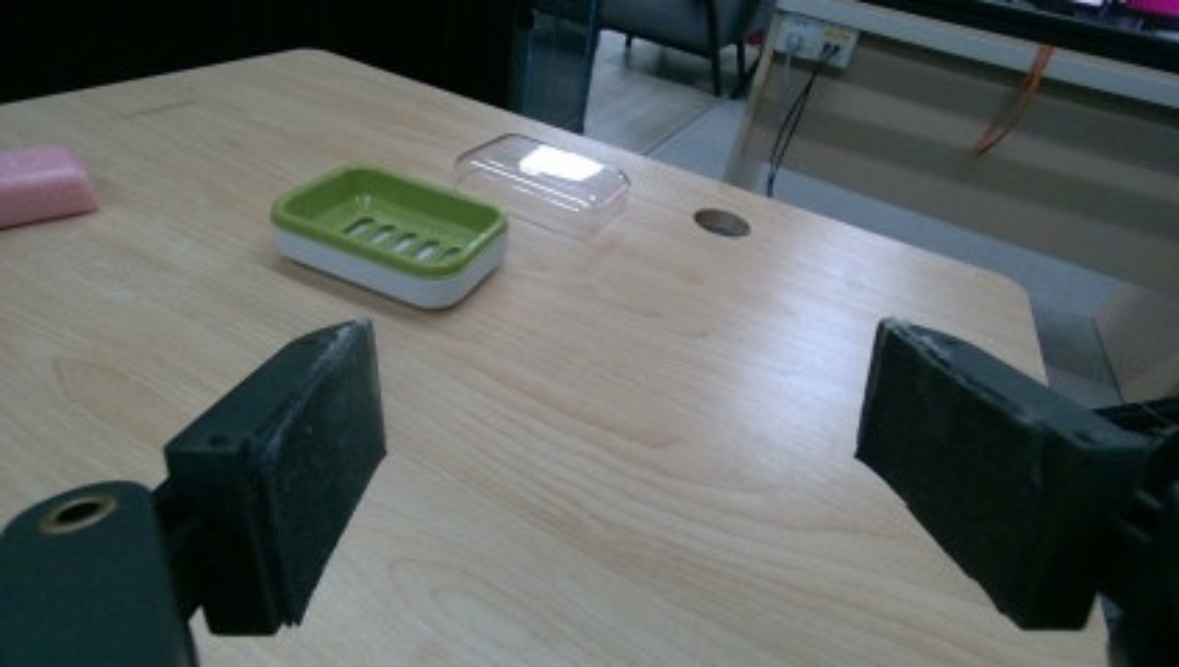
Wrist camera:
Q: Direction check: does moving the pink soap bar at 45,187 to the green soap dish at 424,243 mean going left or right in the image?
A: right
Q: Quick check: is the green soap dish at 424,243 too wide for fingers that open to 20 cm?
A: no
